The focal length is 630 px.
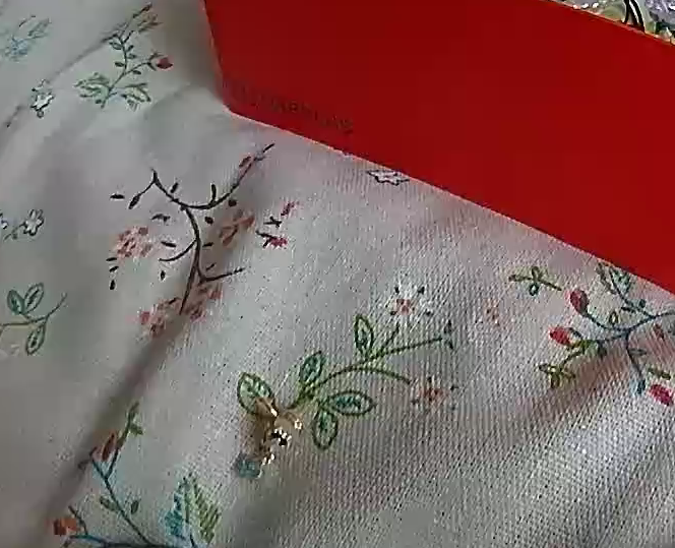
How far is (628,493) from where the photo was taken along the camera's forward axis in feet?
0.314

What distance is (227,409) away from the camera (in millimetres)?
121

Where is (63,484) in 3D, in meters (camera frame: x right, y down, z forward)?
(-0.059, 0.040, 0.116)

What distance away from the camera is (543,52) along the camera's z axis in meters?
0.104

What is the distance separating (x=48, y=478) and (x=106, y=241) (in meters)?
0.061

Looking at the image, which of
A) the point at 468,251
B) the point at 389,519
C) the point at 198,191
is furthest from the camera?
the point at 198,191

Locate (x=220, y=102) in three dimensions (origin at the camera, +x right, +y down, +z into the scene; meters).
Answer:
(-0.036, -0.051, 0.180)

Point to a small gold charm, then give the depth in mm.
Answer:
[271,435], 116 mm

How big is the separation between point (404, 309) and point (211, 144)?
0.251ft

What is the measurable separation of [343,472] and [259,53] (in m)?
0.104

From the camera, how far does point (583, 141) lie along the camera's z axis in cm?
11.2

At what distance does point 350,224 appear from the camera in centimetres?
14.1

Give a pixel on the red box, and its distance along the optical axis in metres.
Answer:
(600, 154), 0.112 metres

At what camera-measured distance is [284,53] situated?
14.8cm

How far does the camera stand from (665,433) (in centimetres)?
10.1

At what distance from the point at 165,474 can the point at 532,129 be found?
98 mm

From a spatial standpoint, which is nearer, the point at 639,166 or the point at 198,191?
the point at 639,166

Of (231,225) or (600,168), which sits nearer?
(600,168)

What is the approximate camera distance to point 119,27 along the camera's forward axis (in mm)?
210
